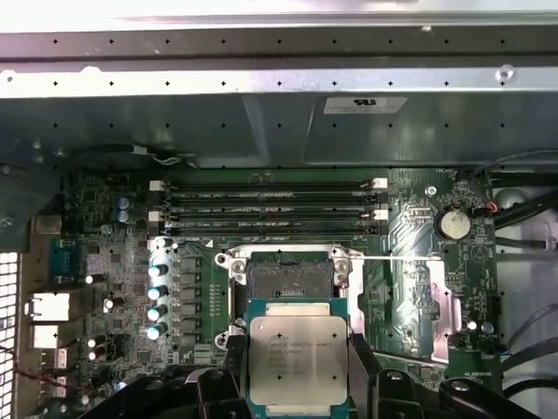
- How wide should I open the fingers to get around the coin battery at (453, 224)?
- 2.3 centimetres.
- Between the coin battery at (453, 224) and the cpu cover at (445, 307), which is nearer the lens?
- The cpu cover.
